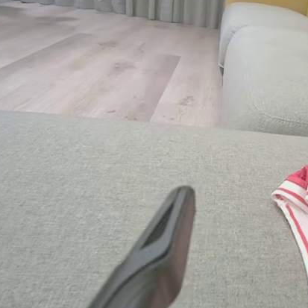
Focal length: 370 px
Between the point at x=183, y=233 and the point at x=192, y=18, what's the distance, in millimetres? Digits only.
=> 3715
What is the distance between the camera and the point at x=183, y=233, in millimetres? Digits only.
=> 93
Which is closer to the camera if you compare the point at x=115, y=288 and the point at x=92, y=51?
=> point at x=115, y=288
If I'm looking through this camera, how far away is the point at x=209, y=49, in millimetres? Digits only.
=> 2631
How far is the point at x=192, y=18 from where the picture was taken, in millimetres? Digits only.
=> 3549
